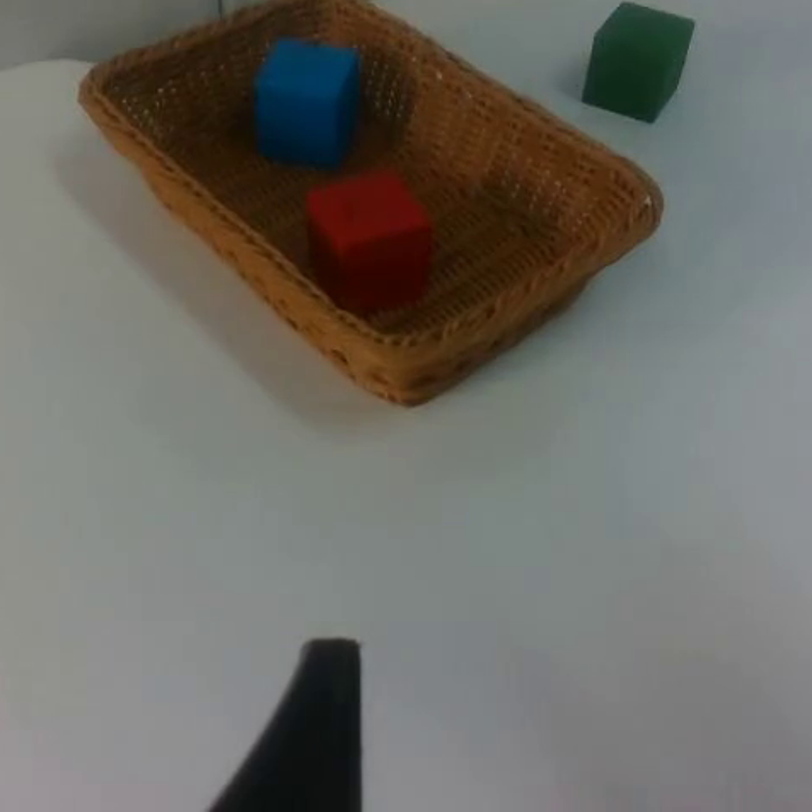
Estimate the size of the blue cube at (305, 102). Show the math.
Physical size ≈ 7.0 cm
Edge pixels: (295, 166), (316, 43)
Size in pixels = √((316 − 295)² + (166 − 43)²) = 125 px
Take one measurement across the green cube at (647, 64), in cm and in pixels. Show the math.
Physical size ≈ 5.9 cm
Edge pixels: (592, 49), (681, 74)
Size in pixels = √((681 − 592)² + (74 − 49)²) = 92 px
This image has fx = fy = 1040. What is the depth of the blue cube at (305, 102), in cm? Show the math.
Depth = focal length × physical size ÷ size in pixels = 1040 × 7.0 ÷ 125 = 58.2 cm
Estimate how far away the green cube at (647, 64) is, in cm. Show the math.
Depth = focal length × physical size ÷ size in pixels = 1040 × 5.9 ÷ 92 = 66.7 cm
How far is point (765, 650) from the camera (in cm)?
43.6
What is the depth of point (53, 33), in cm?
71.0
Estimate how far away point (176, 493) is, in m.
0.484
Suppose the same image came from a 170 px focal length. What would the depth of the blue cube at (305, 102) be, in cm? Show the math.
Depth = focal length × physical size ÷ size in pixels = 170 × 7.0 ÷ 125 = 9.5 cm
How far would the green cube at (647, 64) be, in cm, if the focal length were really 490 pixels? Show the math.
Depth = focal length × physical size ÷ size in pixels = 490 × 5.9 ÷ 92 = 31.4 cm
